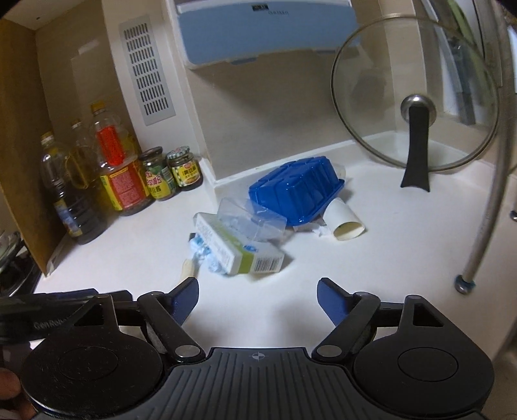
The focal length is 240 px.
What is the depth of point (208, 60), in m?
0.266
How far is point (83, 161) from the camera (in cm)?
46.5
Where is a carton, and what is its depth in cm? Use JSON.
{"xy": [239, 255], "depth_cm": 25.6}
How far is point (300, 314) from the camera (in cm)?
24.1
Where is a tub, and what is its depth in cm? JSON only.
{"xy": [296, 191], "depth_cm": 31.9}
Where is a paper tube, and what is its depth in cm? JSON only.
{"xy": [346, 220], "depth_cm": 30.6}
